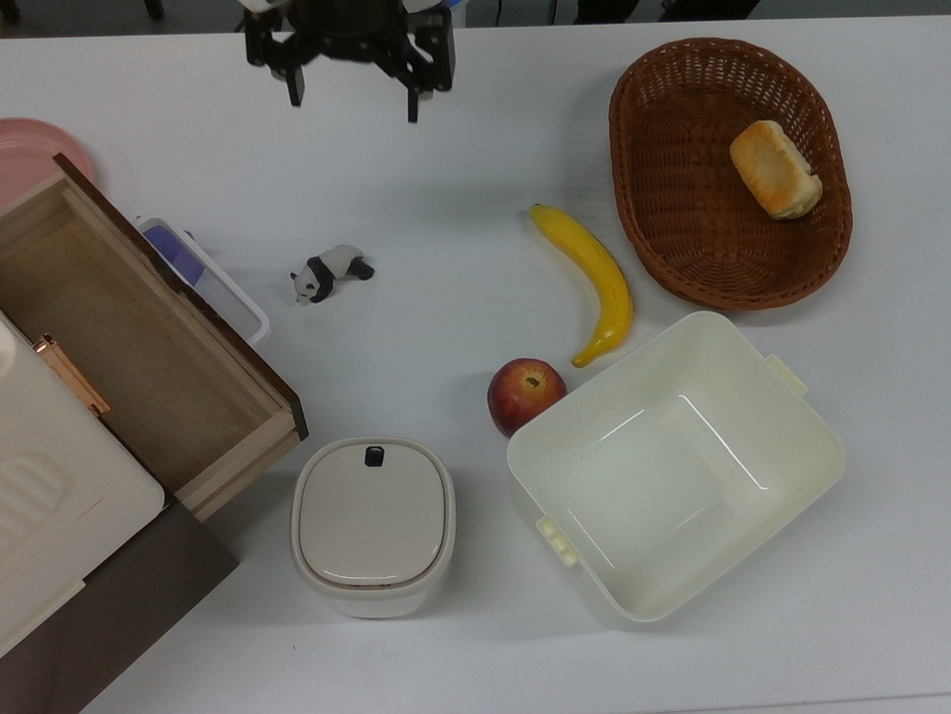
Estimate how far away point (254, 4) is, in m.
0.506
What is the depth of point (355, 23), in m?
0.569
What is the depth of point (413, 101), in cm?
67.1
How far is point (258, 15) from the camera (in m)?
0.605
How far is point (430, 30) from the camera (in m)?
0.606
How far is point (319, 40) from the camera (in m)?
0.610
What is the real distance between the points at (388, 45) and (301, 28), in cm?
6.1
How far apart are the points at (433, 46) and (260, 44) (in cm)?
12.6
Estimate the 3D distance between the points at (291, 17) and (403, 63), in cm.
8.3
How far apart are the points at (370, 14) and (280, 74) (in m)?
0.129
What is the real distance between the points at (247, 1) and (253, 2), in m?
0.004
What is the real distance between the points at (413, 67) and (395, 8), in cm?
7.5
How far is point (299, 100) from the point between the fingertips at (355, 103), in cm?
4.3
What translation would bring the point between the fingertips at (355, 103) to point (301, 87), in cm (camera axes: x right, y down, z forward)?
-4.2, -1.2, -0.3
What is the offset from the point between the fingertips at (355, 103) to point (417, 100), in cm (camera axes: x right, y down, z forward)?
5.1, 0.5, -2.4
